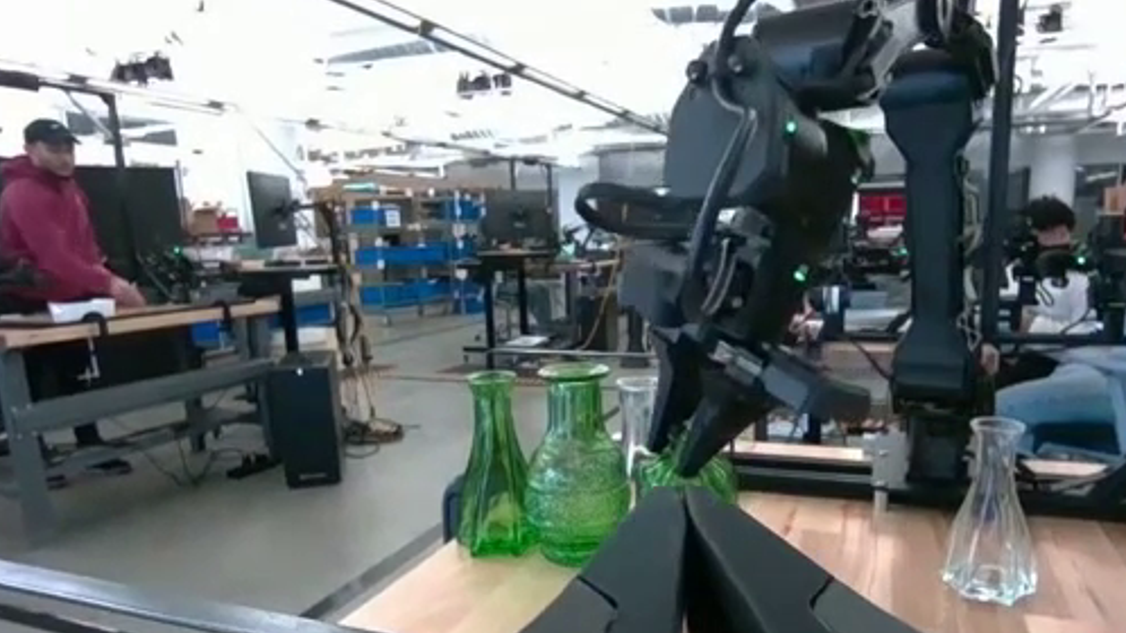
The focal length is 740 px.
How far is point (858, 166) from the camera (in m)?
0.412
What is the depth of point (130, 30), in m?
4.463
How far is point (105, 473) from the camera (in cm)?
373.7
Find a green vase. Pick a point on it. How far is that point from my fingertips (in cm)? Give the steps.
Where the fingertips would meet: pixel (690, 522), depth ~ 11.0 cm
Green vase: pixel (579, 496), depth ~ 50.4 cm
Forward = object depth - fingertip depth = 50.4 - 11.0 = 39.4 cm
Right of the fingertips ~ -3.9 cm
Down from the fingertips ~ 5.1 cm
Total distance = sqrt(forward**2 + right**2 + down**2) = sqrt(39.4**2 + (-3.9)**2 + 5.1**2) = 39.9 cm
